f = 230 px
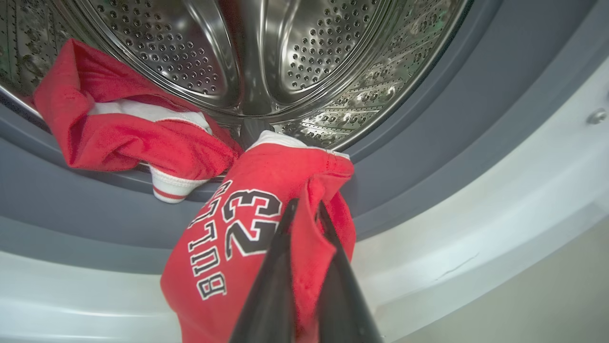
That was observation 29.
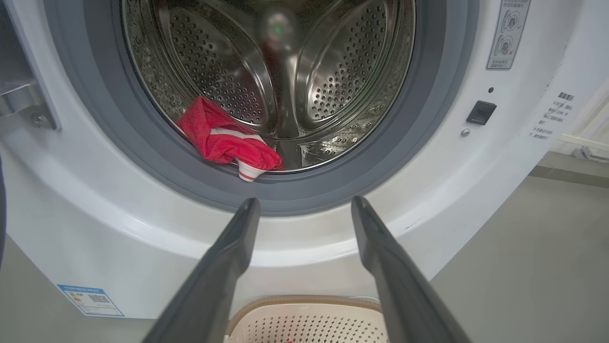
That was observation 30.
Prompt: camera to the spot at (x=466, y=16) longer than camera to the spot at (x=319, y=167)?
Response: no

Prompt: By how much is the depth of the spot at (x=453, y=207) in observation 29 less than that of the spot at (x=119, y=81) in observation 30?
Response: 5.8 centimeters

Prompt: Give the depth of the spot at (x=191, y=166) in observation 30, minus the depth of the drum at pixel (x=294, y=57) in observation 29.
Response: -14.2 centimeters

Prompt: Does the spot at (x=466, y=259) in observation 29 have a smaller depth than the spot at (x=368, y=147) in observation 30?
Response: yes

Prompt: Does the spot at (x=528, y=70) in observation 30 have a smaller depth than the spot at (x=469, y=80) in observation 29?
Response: no

